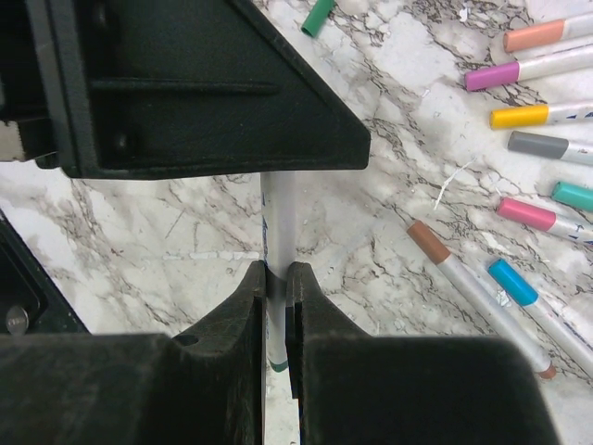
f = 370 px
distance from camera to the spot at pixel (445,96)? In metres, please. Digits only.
0.248
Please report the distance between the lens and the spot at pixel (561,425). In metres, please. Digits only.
0.223
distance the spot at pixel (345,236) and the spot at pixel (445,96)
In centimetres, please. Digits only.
11.9
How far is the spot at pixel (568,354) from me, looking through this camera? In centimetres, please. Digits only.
22.1
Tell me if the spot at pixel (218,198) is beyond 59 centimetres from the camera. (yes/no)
no
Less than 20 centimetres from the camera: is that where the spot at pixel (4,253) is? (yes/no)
no
